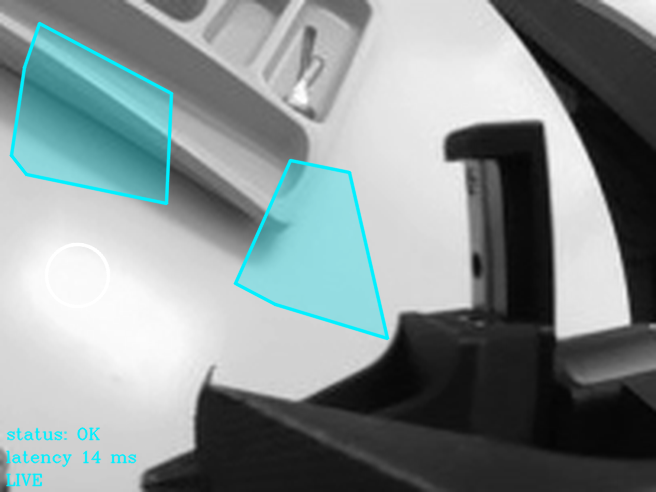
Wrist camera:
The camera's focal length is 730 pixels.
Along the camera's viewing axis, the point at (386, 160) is 586 millimetres out.
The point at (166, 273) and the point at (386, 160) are 224 millimetres apart.
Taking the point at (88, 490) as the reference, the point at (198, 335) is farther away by 77 millimetres.
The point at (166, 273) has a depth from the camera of 437 millimetres.
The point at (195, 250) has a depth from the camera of 455 millimetres.
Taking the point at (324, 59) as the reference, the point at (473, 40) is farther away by 147 millimetres.
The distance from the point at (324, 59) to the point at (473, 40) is 226 millimetres.
